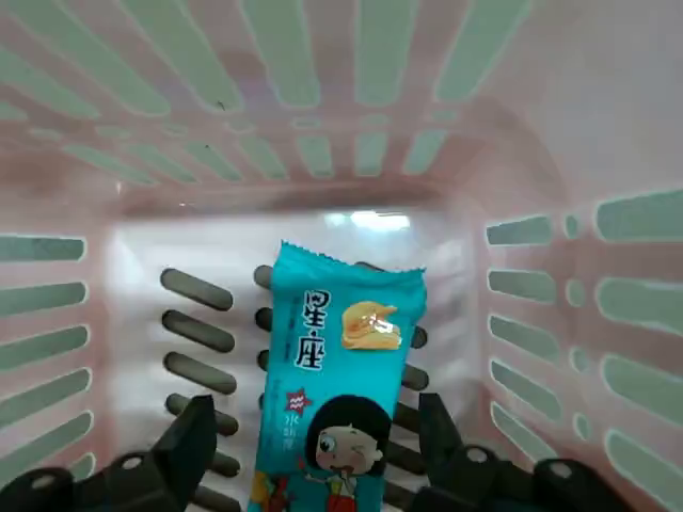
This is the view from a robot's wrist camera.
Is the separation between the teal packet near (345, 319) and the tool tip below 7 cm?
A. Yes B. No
A
